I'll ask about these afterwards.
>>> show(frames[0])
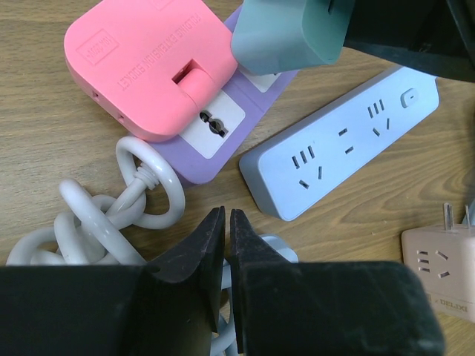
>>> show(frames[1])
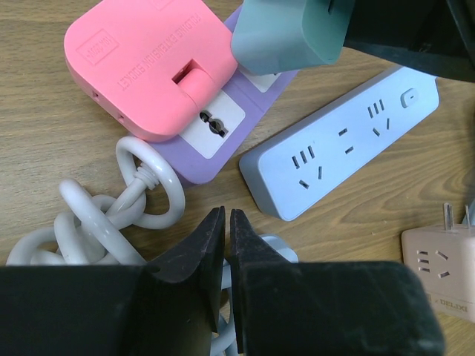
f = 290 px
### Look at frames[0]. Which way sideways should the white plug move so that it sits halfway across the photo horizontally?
left

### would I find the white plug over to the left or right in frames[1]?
right

